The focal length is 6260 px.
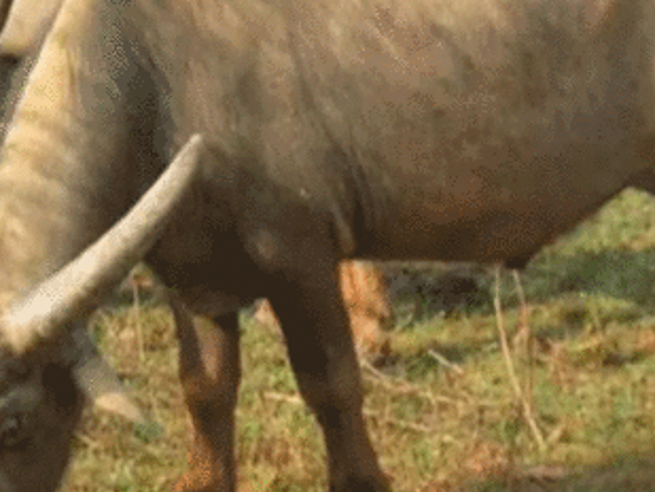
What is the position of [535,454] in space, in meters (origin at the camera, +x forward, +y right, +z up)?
(16.20, 0.54, -0.54)

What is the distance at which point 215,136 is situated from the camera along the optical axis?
14.3m

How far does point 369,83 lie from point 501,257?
81cm

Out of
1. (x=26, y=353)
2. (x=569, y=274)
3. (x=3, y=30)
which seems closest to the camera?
(x=26, y=353)

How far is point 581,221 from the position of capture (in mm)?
15045

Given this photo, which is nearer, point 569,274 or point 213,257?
point 213,257

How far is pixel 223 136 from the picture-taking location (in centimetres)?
1436

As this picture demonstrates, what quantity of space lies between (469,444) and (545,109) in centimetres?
189

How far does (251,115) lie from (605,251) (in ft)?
16.6

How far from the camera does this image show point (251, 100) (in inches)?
567

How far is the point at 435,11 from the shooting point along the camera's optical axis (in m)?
14.6

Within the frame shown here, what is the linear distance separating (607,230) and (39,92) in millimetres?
5521

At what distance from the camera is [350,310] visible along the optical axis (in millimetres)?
18033

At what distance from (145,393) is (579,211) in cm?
235

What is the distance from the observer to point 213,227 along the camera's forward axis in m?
14.4

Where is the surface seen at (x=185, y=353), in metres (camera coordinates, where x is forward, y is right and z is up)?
(15.18, -0.34, -0.26)

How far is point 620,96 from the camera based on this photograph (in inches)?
574

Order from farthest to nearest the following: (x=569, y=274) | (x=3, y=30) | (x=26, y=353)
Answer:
(x=569, y=274)
(x=3, y=30)
(x=26, y=353)

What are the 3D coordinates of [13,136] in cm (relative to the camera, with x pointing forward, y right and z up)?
(1430, -72, 25)

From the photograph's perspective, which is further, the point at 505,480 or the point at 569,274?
the point at 569,274

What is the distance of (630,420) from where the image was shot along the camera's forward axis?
1680 centimetres

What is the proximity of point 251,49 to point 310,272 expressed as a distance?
54 centimetres

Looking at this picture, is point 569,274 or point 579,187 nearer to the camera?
point 579,187
